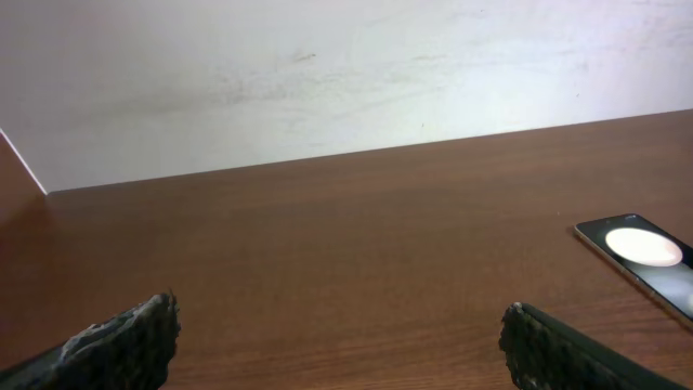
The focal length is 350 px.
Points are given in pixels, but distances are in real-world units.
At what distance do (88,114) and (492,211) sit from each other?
2.087 feet

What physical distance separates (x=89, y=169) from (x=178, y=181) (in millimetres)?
163

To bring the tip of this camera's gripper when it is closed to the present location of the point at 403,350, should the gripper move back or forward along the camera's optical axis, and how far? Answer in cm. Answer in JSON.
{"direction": "forward", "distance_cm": 18.0}

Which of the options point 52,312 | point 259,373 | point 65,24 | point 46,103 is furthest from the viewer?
point 46,103

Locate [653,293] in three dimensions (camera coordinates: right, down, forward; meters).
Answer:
(0.253, 0.080, 0.288)

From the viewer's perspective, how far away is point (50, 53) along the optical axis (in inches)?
20.66

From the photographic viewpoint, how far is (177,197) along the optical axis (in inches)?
21.96

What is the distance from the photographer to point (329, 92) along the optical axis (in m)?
0.57

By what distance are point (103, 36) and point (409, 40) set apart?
458mm

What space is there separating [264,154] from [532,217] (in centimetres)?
42.9

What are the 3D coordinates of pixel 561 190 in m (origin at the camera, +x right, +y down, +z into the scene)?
(0.270, -0.007, 0.442)

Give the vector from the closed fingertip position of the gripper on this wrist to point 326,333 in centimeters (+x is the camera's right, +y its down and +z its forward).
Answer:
(-1.7, 8.3, 20.4)

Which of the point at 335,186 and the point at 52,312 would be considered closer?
the point at 52,312

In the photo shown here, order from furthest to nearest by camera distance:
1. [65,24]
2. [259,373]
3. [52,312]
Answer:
[65,24] → [52,312] → [259,373]

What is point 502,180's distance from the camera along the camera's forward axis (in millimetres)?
481

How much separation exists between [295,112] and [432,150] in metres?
0.24

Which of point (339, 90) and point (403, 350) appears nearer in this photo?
point (403, 350)

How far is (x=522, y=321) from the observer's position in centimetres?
9.1

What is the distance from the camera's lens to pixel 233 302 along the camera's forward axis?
343 millimetres

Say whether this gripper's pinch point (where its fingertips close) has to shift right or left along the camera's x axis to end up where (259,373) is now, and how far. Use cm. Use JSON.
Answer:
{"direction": "left", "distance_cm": 6.8}

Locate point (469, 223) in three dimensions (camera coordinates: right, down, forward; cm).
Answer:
(14.1, 3.2, 40.6)

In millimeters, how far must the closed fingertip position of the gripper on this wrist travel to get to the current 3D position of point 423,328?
219

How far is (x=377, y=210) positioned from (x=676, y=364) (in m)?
0.30

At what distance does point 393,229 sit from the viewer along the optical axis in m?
0.42

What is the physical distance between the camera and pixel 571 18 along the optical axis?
0.53m

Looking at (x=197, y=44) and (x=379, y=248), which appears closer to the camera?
(x=379, y=248)

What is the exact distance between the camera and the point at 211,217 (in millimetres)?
490
